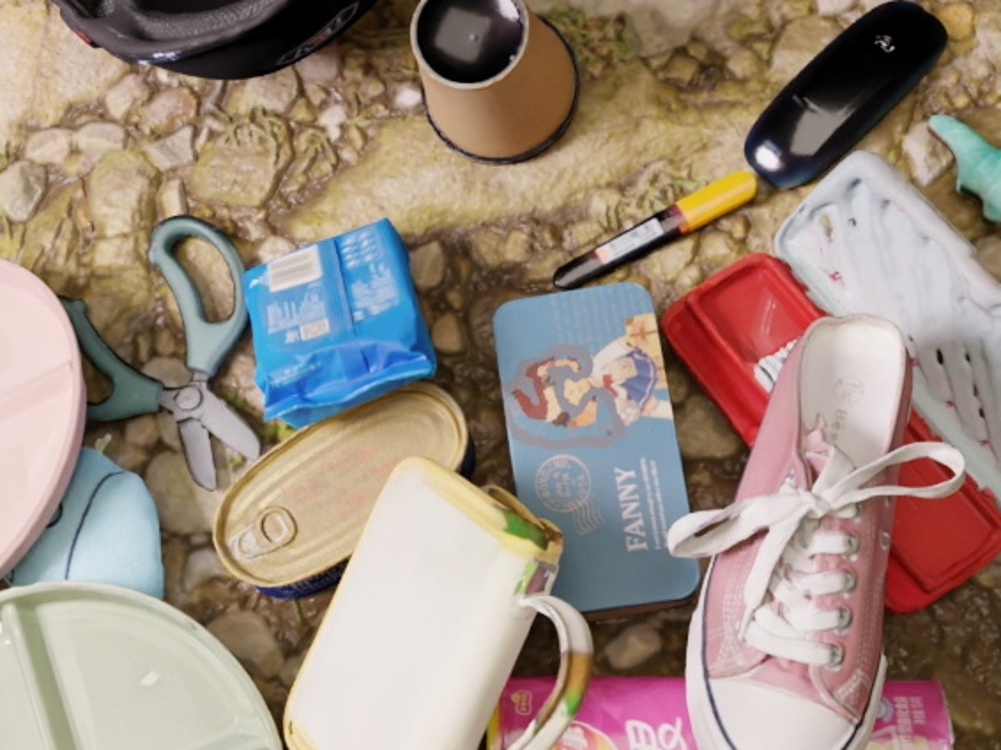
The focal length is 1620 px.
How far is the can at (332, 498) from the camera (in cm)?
86.7
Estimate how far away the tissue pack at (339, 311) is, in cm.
86.9
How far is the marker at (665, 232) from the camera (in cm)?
90.1
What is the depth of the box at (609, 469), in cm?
83.9
